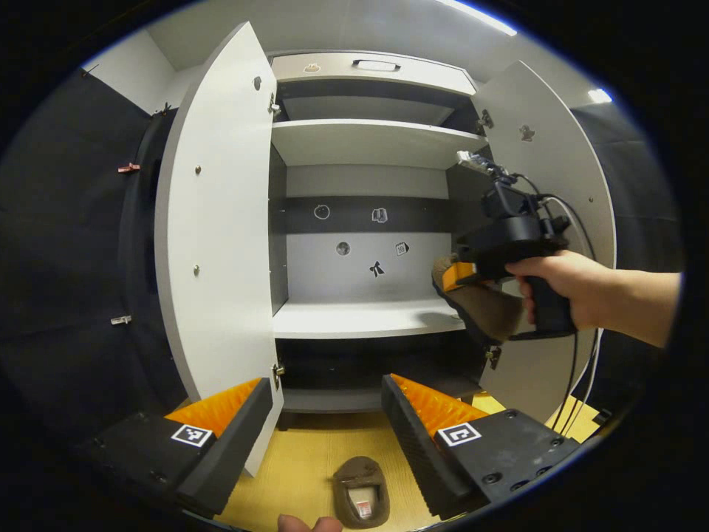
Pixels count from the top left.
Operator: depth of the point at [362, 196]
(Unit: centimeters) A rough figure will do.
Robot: 65 cm
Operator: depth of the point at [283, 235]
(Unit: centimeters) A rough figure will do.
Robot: 59 cm
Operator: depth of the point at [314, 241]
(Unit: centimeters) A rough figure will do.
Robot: 65 cm
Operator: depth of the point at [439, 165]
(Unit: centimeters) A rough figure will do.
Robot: 62 cm
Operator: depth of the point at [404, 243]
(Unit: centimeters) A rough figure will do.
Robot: 68 cm
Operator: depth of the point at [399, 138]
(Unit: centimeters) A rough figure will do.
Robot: 46 cm
